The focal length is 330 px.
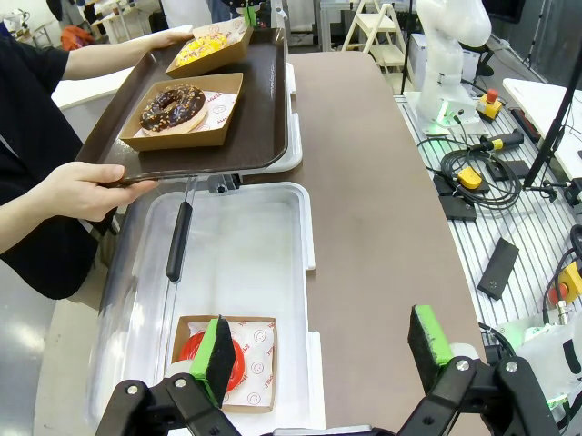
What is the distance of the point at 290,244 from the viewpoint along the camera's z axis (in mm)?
539

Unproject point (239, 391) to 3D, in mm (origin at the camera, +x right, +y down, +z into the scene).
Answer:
(-68, 229, 403)

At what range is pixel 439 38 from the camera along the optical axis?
746mm

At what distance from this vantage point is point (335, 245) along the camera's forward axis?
53.8 cm

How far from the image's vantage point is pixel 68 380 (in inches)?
49.00

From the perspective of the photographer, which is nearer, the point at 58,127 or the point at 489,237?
the point at 58,127

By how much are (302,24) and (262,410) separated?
12.123 feet

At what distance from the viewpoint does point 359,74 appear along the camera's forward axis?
2.832 ft

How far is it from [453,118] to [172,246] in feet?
2.917

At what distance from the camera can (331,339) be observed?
0.446 meters

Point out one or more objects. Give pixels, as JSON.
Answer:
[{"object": "red donut", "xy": [238, 365]}]

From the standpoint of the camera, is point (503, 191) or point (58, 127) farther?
point (503, 191)

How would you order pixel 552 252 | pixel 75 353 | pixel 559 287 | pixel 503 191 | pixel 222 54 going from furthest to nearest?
1. pixel 75 353
2. pixel 503 191
3. pixel 552 252
4. pixel 559 287
5. pixel 222 54

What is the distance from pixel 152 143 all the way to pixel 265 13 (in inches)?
92.29

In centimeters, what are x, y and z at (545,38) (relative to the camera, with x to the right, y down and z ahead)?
(259.8, -187.1, 223.1)

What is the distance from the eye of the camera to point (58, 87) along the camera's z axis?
1.196m

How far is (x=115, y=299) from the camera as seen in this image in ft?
1.578

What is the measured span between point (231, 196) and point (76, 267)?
0.388 meters
